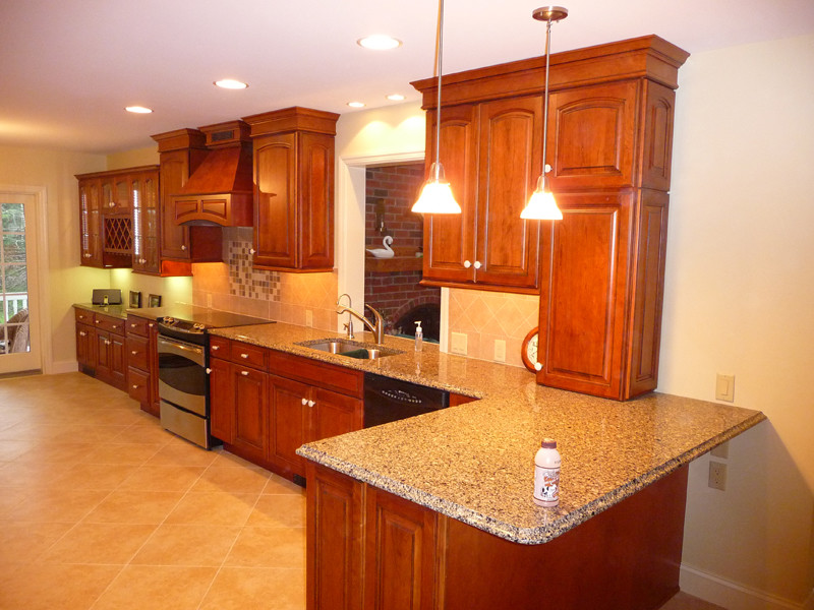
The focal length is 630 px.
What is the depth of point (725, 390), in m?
2.730
